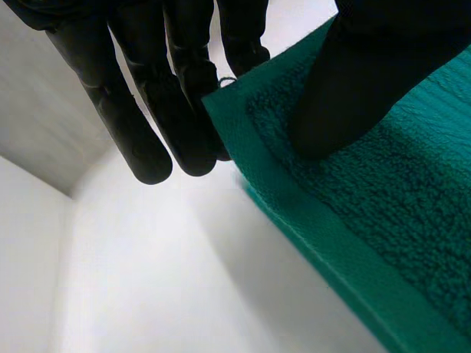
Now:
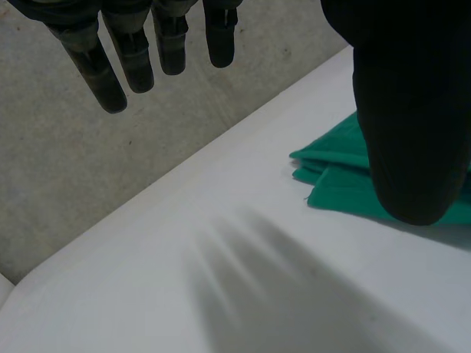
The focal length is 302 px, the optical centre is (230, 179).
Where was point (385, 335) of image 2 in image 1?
out of view
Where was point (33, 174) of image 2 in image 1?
[62, 86]
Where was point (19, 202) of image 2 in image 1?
[56, 118]
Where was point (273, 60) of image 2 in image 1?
out of view
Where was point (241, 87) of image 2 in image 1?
out of view
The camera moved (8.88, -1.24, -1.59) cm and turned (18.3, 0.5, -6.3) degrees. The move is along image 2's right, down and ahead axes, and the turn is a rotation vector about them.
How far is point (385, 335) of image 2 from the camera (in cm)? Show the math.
Same point in image 1: out of view, so can't triangulate
Depth ≈ 15.7 cm
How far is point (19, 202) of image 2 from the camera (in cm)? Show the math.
Same point in image 1: (56, 118)
Lens distortion: small
With the camera's turn undone = (56, 118) rotated by (-18.3, -0.5, 6.3) degrees = (59, 197)
Shift in x = 59 − 19 = 40 px
Pixels from centre = 59 − 230 = -171 px
Depth = (focal length × move right − pixels from centre × move ahead) ÷ shift = (302 × 8.88 − (-171) × (-1.59)) ÷ 40 = (2681.76 − 271.89) ÷ 40 = 2409.87 ÷ 40 = 60.2 cm
